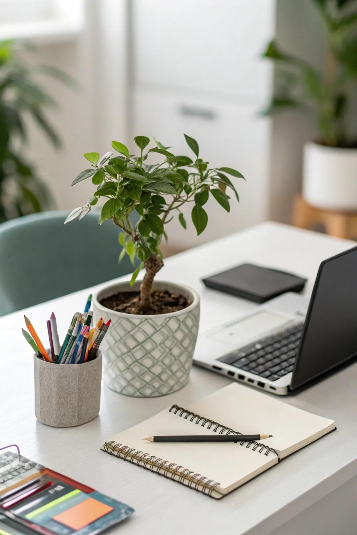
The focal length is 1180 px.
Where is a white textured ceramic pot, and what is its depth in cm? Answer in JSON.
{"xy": [148, 344], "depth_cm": 152.2}
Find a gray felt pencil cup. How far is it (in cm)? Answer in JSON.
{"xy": [67, 392], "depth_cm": 146.2}
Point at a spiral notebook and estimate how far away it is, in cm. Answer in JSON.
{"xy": [220, 457], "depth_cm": 140.5}
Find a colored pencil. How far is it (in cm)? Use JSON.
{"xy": [206, 438], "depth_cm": 143.5}
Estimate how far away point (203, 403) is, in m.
1.53
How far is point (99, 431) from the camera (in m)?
1.48
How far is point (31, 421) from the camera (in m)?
1.50
